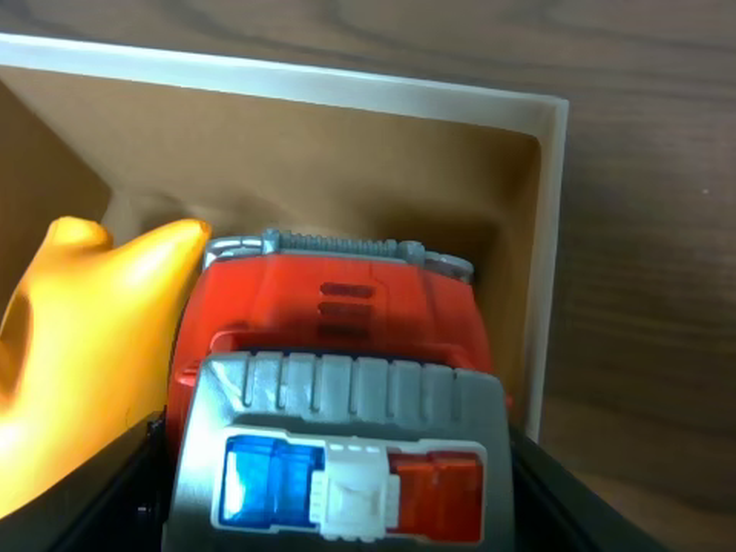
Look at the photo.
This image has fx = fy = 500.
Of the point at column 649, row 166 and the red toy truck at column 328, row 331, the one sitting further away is the point at column 649, row 166.
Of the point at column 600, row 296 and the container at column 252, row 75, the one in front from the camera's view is the container at column 252, row 75.
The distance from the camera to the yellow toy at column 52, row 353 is 12.1 cm.
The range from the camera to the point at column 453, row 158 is 14.8 cm.
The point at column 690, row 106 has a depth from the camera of 24.1 cm.
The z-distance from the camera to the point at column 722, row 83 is 24.5 cm.
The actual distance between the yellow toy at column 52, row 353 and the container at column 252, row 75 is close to 9.2 cm.
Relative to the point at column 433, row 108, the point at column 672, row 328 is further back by 7.4 cm.
